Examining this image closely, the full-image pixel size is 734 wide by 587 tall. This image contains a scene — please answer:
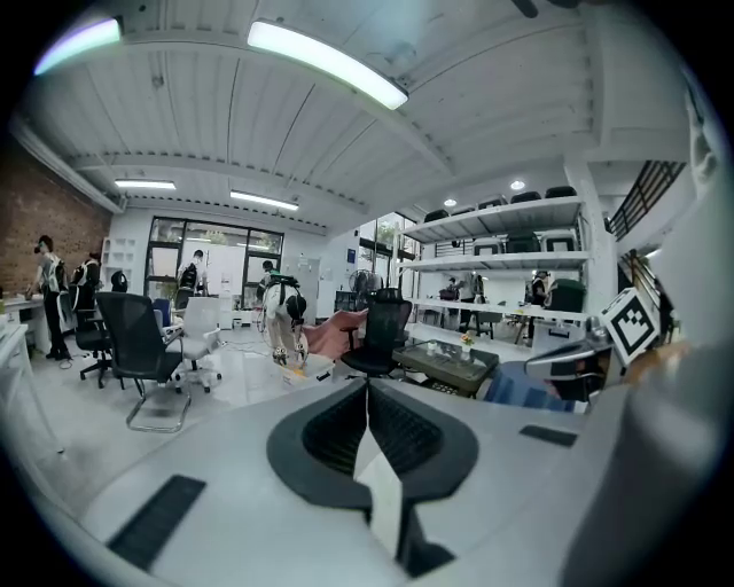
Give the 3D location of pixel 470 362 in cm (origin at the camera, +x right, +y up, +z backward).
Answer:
(70.7, -48.9, -100.1)

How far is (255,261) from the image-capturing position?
421.6 centimetres

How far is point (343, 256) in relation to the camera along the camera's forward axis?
549.7 cm

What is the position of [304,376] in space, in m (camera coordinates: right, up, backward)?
(-0.559, -0.806, -1.459)

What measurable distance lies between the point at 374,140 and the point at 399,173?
76.0 cm

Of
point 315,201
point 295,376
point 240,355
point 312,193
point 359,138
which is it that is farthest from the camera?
point 315,201

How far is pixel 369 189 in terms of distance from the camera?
2904 mm

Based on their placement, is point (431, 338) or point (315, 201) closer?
point (431, 338)

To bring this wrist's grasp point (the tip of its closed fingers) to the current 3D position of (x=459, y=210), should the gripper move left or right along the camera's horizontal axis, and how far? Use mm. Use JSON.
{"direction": "right", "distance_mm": 1051}

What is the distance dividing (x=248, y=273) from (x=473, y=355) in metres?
5.043

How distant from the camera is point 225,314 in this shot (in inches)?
132.18

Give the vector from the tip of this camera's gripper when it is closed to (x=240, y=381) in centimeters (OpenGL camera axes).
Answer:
(-139.6, -96.9, -144.3)

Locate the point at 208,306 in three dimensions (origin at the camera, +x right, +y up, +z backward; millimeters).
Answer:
(-1735, -187, -1527)

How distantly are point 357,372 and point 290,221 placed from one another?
4164 mm

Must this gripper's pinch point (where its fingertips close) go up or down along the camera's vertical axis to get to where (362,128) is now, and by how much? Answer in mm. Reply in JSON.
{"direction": "up", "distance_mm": 1907}

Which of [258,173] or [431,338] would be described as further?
[258,173]

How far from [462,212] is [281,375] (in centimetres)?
257.9

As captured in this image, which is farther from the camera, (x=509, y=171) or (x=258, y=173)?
(x=258, y=173)

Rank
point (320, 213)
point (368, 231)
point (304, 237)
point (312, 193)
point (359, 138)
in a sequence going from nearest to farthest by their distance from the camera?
point (359, 138) → point (312, 193) → point (320, 213) → point (304, 237) → point (368, 231)

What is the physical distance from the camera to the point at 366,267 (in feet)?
20.560

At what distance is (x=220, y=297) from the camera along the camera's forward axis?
343.9 cm

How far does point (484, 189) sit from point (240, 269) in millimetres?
5523

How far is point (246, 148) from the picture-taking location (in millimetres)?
1696

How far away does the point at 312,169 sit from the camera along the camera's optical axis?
2326 millimetres

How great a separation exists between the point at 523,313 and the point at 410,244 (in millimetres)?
7088

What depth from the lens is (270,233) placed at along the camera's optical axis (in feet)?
14.249

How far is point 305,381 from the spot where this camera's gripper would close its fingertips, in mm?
1666
